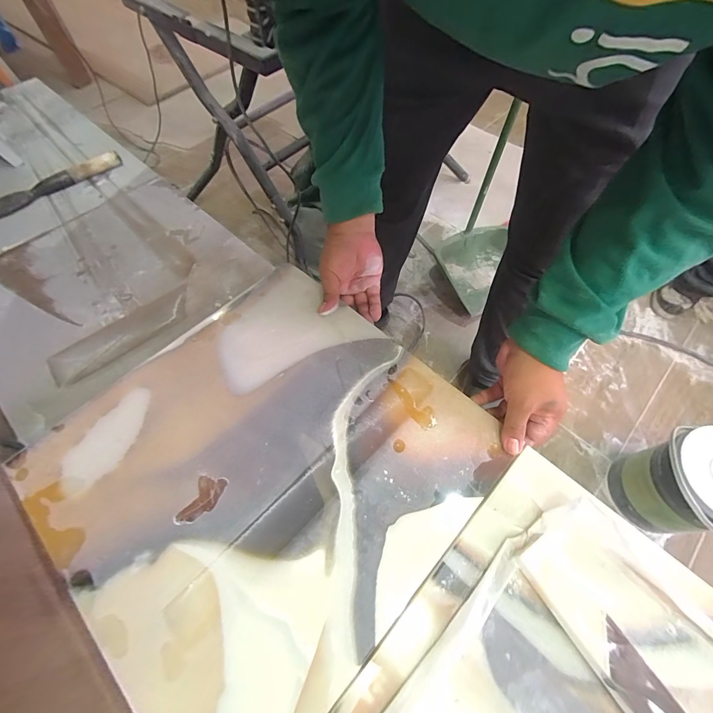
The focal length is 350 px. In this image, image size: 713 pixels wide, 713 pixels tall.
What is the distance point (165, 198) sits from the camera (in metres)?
0.67

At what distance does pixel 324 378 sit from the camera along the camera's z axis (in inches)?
17.15

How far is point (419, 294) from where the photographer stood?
3.432 feet

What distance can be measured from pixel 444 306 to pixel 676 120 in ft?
2.49

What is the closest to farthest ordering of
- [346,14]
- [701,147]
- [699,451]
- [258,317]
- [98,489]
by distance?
[701,147]
[346,14]
[98,489]
[258,317]
[699,451]

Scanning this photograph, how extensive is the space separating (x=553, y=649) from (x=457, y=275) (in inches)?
36.52

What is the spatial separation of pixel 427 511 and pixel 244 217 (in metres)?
1.19

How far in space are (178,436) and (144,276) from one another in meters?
0.33

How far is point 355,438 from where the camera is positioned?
400 mm

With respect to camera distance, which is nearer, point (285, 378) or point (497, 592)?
point (497, 592)

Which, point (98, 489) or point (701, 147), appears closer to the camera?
point (701, 147)

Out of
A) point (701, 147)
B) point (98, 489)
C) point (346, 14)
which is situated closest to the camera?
point (701, 147)

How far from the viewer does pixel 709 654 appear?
0.30 meters

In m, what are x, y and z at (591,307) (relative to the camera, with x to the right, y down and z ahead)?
(0.221, -0.046, 0.327)

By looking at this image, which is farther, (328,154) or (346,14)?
(328,154)

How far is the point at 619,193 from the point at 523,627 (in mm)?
403

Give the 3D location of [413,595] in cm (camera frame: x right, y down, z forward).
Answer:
(5.4, 22.6, 32.8)

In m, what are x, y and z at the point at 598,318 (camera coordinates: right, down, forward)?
(0.231, -0.036, 0.332)

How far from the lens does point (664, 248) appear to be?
0.984ft

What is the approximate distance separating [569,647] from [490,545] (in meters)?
0.10

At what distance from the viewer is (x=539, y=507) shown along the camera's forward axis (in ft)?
1.19

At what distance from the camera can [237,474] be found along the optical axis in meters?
0.38

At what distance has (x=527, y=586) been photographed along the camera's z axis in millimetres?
327
